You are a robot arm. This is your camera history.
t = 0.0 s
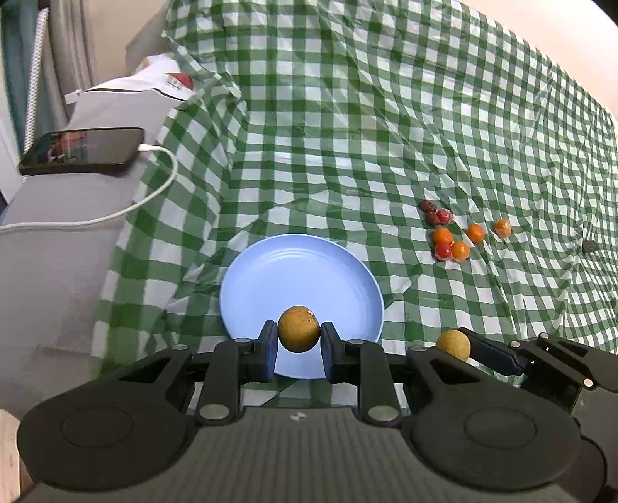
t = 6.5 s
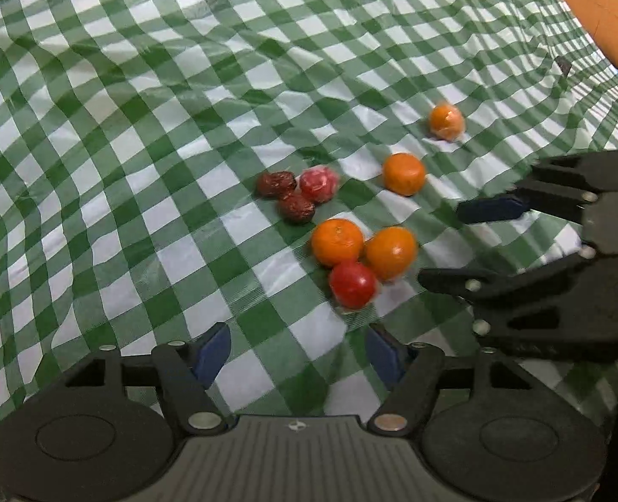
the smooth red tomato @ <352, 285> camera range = 20.0 cm.
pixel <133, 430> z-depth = 5.0 cm.
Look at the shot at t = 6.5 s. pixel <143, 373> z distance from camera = 8.0 cm.
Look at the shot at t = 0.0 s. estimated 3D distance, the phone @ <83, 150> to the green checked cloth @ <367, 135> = 53.3 cm.
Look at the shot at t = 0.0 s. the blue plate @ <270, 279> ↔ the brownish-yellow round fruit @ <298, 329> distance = 23.2 cm.
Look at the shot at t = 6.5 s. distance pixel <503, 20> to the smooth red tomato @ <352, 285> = 58.0 cm.
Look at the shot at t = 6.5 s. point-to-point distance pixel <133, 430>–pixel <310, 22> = 44.7 cm.
